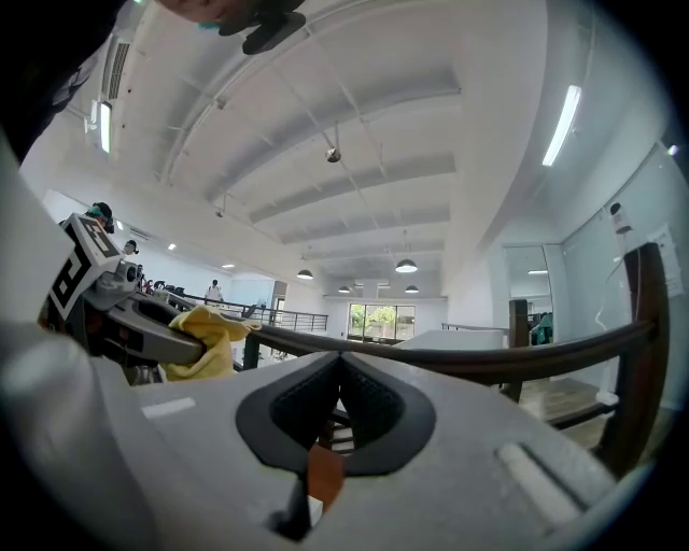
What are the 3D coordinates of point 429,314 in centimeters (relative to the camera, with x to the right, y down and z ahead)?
(322.3, 157.5, 536.8)

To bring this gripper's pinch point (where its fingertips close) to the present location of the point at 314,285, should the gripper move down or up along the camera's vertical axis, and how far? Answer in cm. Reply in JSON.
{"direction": "down", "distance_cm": 48.0}

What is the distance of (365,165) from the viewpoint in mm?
2760

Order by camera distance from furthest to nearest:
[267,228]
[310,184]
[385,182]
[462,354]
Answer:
[267,228] → [310,184] → [385,182] → [462,354]

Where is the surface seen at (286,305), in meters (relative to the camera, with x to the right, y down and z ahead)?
(-1.783, 1.133, 5.263)

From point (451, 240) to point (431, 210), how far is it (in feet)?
3.21

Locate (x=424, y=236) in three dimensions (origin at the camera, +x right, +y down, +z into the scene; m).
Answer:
(2.516, -1.048, 4.465)

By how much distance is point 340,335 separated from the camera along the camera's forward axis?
19.280 ft

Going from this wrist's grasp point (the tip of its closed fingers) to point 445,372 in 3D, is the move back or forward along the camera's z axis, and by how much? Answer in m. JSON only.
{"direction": "forward", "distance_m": 0.192}

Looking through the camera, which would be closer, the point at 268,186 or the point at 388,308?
the point at 268,186

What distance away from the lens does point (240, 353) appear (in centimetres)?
420.3

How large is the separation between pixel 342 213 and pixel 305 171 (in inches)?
60.55

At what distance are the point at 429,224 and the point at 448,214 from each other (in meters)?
0.58

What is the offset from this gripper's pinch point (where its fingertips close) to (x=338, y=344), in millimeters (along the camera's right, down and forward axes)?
(3, 158, 337)

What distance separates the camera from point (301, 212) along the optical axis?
4246mm

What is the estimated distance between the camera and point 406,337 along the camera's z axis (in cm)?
539.5

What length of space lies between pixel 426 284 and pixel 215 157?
23.388 ft

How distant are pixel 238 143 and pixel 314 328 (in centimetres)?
577.5

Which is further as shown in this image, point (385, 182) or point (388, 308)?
point (388, 308)

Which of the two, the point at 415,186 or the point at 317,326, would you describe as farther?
the point at 317,326

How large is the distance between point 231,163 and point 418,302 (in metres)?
6.78

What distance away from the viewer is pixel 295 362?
0.287 feet

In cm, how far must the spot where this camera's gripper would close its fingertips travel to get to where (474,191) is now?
290.0

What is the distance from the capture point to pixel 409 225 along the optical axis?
13.005 feet

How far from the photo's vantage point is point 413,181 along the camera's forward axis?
2875mm

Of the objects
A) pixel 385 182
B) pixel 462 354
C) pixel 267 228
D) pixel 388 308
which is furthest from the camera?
pixel 388 308

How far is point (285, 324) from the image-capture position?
17.281ft
